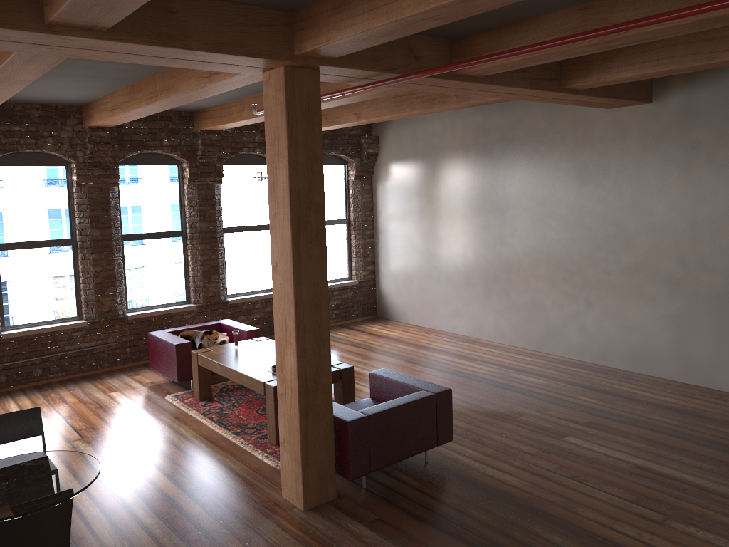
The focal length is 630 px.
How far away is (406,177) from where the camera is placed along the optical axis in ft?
33.4

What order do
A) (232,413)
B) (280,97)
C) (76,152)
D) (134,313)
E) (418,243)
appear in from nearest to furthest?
(280,97), (232,413), (76,152), (134,313), (418,243)

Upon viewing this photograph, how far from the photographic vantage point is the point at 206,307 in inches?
356

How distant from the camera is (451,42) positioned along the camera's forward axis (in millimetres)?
4946

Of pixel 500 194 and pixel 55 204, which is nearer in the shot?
pixel 55 204

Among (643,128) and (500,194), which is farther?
(500,194)

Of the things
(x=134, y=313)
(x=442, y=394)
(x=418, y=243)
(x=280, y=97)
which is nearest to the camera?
(x=280, y=97)

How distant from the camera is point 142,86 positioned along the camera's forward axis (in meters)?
6.17

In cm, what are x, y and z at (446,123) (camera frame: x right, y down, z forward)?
(122, -180, 942)

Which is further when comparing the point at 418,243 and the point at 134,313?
the point at 418,243

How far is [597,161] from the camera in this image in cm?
755

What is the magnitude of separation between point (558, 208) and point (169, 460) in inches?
213

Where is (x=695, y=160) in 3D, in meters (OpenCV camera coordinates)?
(3.50, -0.89, 6.67)

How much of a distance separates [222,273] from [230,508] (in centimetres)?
505

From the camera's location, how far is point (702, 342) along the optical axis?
22.2ft

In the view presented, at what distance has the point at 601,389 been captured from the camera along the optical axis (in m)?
6.84

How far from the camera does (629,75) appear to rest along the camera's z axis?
5359 mm

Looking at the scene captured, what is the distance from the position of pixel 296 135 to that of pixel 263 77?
1.68 ft

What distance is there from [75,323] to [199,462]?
11.7ft

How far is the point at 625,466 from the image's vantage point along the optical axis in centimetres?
497

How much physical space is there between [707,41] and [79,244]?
7.18 meters

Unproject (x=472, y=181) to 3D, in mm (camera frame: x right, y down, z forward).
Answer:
(1557, -900, 9105)

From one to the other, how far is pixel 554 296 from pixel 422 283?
2452 mm
